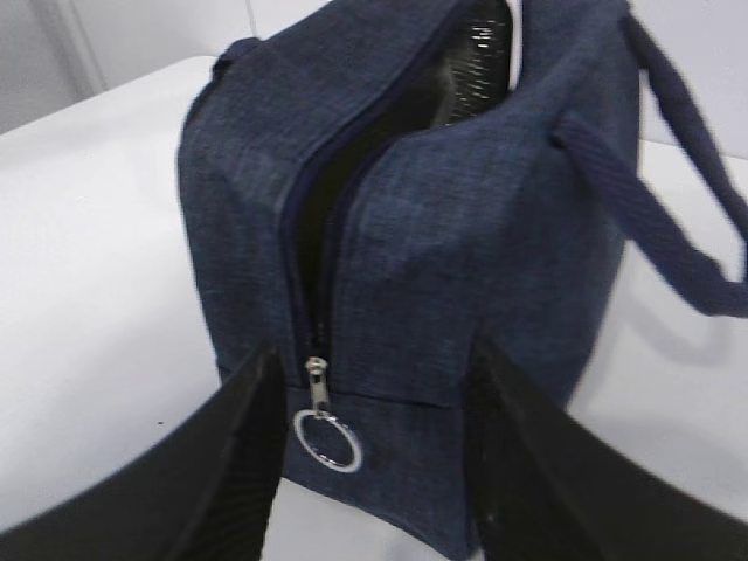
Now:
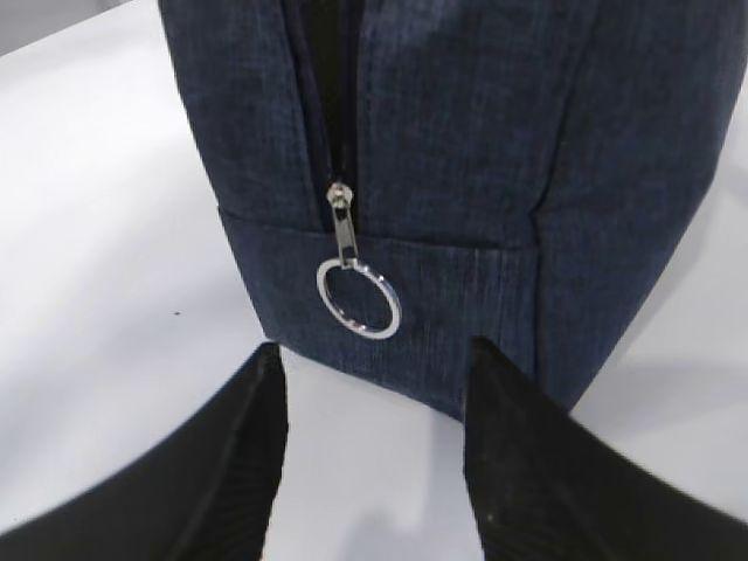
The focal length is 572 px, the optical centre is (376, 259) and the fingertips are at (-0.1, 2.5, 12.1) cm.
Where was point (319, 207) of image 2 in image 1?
[299, 371]
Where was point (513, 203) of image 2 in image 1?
[445, 381]
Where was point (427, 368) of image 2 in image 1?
[381, 493]
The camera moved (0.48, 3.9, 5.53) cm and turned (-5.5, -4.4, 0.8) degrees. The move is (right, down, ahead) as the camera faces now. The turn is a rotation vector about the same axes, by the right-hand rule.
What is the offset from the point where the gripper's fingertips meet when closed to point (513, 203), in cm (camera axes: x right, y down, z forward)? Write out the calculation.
In image 1: (445, 381)
Lens distortion: small
Corrected for the turn = (445, 381) rotated by (5.5, 4.4, -0.8) degrees = (490, 324)
Shift in y = 324 − 203 = 121 px
Pixels from centre = 324 − 259 = 65 px
Depth = (focal length × move down − pixels from centre × move ahead) ÷ shift = (572 × 3.9 − 65 × 5.53) ÷ 121 = (2230.8 − 359.45) ÷ 121 = 1871.35 ÷ 121 = 15.5 cm
Right of the camera = (x − centre x) × depth ÷ focal length = (513 − 376) × 15.5 ÷ 572 = 3.7 cm
Down from the camera = (y − centre y) × depth ÷ focal length = (203 − 259) × 15.5 ÷ 572 = -1.5 cm
From the fingertips = (right, down, depth) − fingertips = (3.7, -1.5, 15.5) − (-0.1, 2.5, 12.1) = (3.8, -4.0, 3.4) cm
If I closed now, would that point be between the fingertips? no
